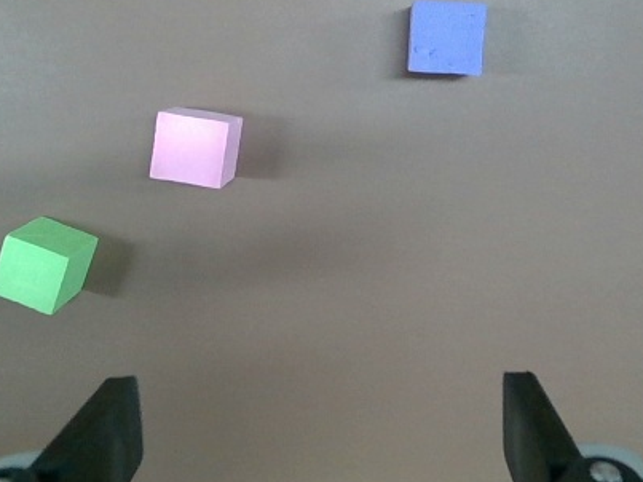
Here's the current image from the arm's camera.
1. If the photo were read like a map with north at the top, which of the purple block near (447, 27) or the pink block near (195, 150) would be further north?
The purple block
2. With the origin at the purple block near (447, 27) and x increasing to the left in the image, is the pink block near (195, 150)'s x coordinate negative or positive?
Positive
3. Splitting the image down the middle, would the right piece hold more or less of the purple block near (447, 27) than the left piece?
More
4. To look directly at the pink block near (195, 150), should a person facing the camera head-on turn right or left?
Right
